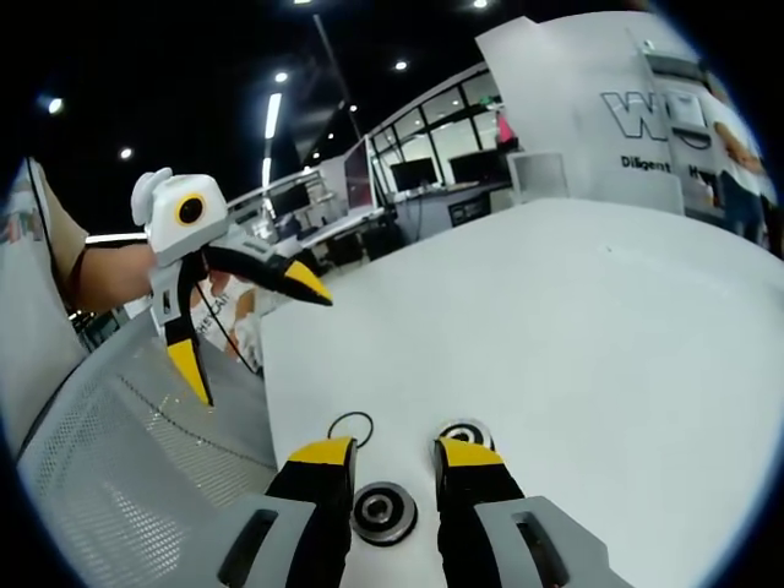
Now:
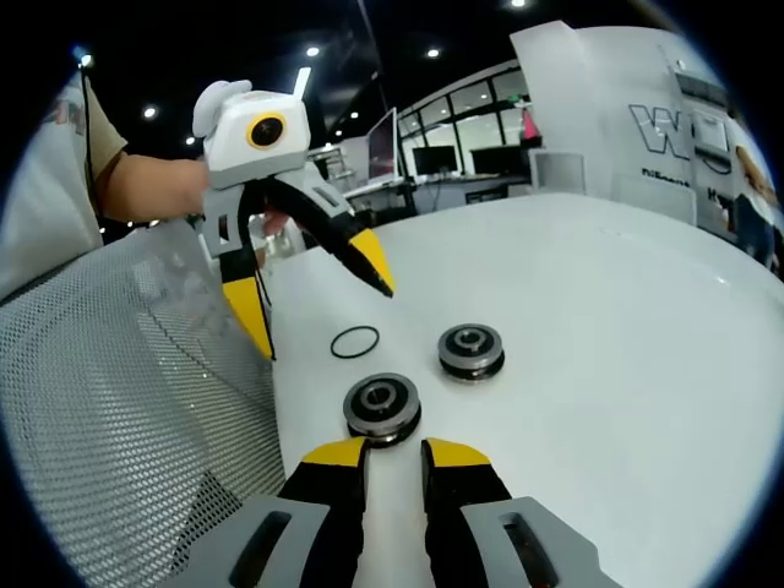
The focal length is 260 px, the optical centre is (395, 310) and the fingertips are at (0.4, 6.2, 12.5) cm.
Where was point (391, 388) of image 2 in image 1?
[388, 501]
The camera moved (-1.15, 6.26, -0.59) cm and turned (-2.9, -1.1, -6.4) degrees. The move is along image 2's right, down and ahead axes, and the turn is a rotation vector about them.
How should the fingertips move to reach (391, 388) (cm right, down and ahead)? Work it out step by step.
Same point in image 1: (388, 501)
Lens distortion: too large to triangulate
Depth by eye ≈ 13.4 cm
Right of the camera ≈ -0.2 cm
Down from the camera ≈ 4.2 cm
Offset = (right, down, depth) - fingertips = (-0.2, 4.2, 13.4) - (0.4, 6.2, 12.5) = (-0.6, -2.0, 0.9) cm
Would closing now pinch that exact spot? no
